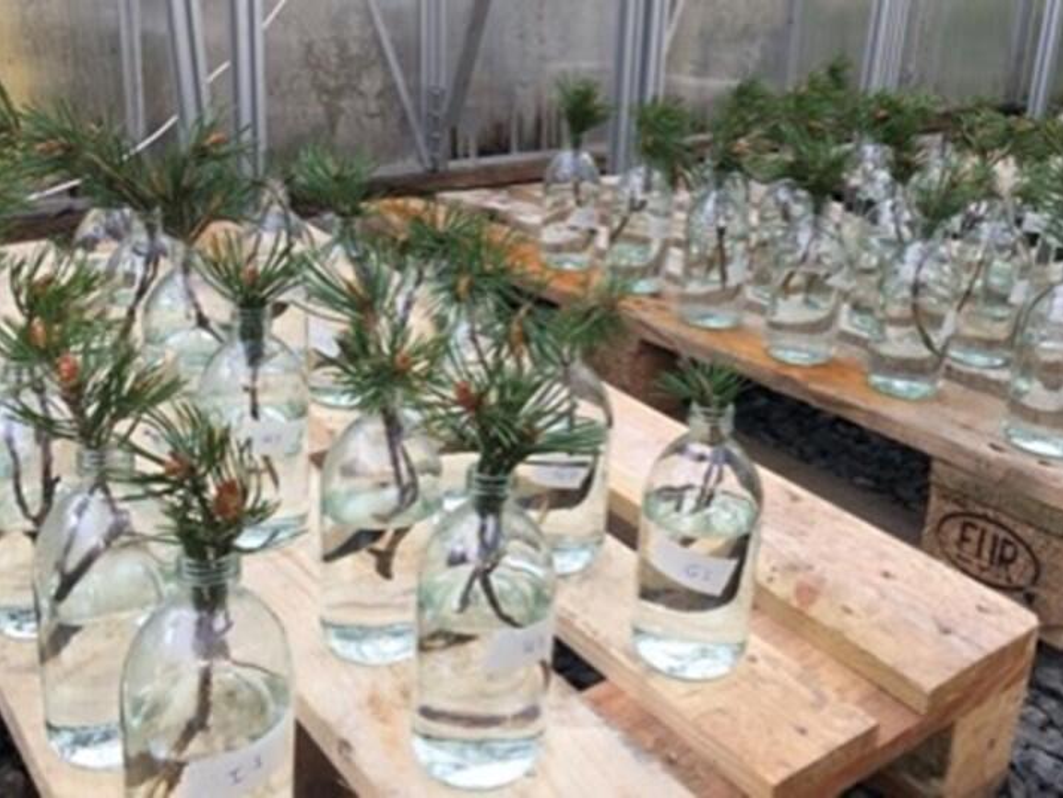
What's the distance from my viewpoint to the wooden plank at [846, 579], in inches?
44.5
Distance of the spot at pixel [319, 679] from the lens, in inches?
38.8
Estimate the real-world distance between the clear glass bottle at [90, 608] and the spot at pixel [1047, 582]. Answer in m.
0.733
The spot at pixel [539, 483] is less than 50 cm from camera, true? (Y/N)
N
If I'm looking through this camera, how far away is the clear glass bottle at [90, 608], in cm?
92.7
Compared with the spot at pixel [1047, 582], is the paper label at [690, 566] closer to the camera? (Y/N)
Y
